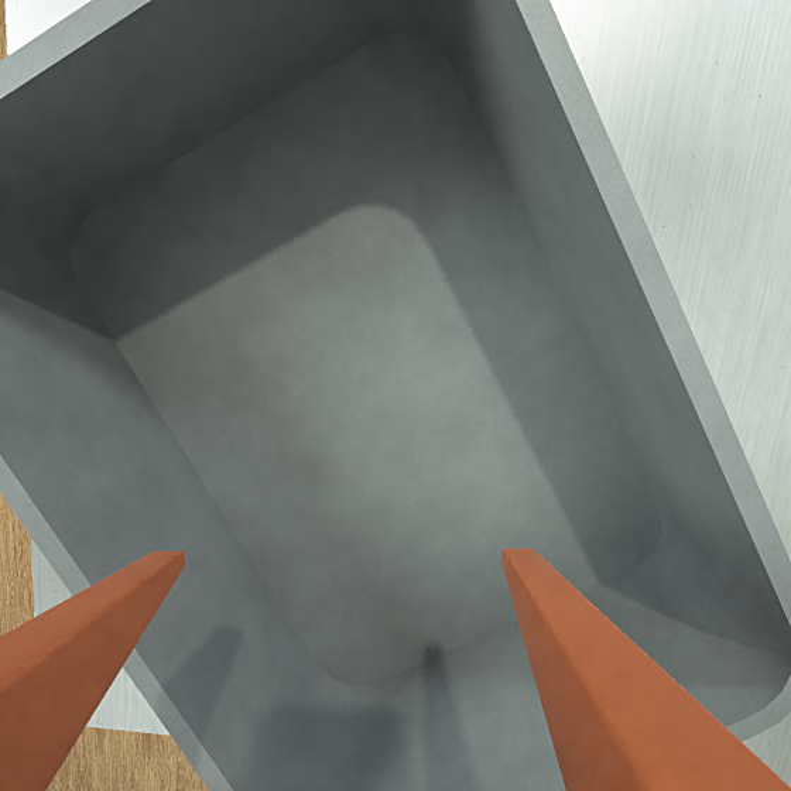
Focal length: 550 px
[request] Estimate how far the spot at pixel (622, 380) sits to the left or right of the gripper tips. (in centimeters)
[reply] 9.2 cm to the right, more or less.
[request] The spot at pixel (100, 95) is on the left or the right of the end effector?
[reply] Going by the photo, left.
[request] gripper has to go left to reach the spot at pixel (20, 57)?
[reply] Yes
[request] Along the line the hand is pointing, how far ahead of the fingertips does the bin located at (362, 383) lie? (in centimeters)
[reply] 11.8 cm.
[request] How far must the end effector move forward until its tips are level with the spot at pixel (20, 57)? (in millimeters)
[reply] 30 mm more.
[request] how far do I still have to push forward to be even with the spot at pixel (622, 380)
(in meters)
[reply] 0.083 m or so.
